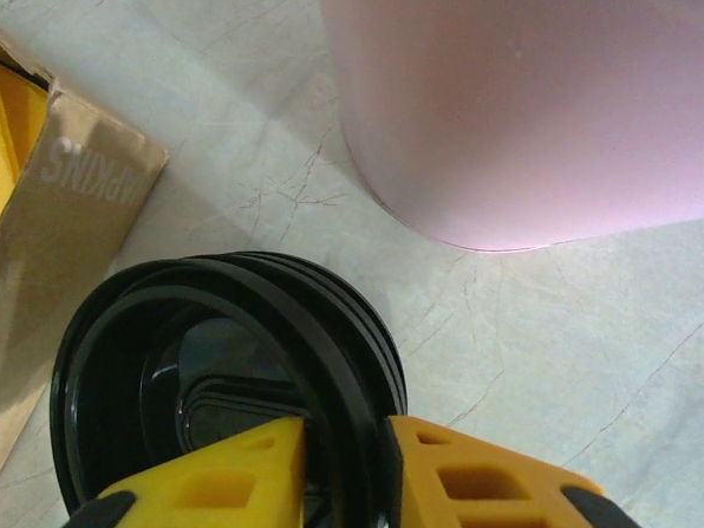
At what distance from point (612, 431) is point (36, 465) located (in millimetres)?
201

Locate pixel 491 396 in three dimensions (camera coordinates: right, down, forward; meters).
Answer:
(0.047, 0.044, 0.157)

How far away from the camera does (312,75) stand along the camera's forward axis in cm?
16.4

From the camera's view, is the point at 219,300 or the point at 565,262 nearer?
the point at 219,300

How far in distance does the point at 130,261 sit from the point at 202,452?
111mm

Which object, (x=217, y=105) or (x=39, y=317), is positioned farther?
(x=217, y=105)

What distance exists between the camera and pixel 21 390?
146mm

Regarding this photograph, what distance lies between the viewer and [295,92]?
16.4cm

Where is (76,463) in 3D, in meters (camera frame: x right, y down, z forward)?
(-0.067, 0.048, 0.109)

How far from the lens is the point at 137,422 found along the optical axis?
0.122 meters

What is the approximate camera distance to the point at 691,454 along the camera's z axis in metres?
0.153

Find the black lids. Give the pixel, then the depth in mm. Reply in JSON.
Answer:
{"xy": [221, 371], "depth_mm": 120}

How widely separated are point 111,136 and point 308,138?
2.50 inches

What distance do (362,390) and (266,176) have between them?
9.5cm

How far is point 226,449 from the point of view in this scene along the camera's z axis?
7.5cm

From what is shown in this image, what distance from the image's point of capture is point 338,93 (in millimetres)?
155

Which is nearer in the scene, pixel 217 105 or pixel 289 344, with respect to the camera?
pixel 289 344

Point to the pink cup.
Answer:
[534, 98]

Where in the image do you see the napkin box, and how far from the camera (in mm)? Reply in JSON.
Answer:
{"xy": [67, 197], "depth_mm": 124}

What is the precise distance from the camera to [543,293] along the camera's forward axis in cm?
15.7
